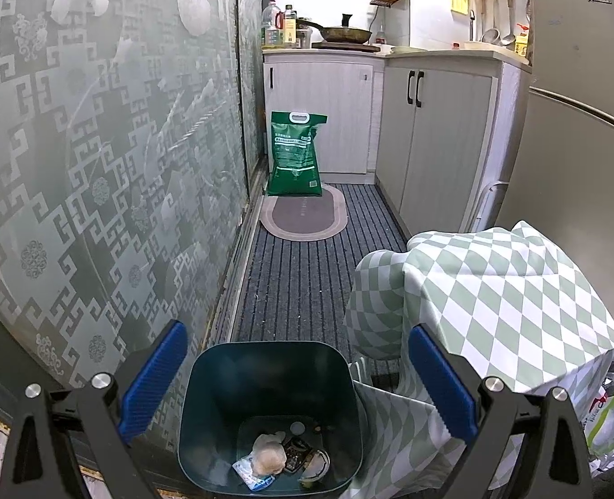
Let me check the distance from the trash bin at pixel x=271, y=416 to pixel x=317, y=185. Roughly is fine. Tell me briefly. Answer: 1.07 meters or so.
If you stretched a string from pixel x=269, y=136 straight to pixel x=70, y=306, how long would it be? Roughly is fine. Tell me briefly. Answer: About 1.29 meters apart.
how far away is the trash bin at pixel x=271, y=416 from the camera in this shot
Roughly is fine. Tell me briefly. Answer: Around 0.52 meters.
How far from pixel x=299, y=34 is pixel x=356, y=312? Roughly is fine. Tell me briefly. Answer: Straight line: 1.40 meters.
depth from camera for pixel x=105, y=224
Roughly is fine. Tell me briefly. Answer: 0.23 meters from the camera.
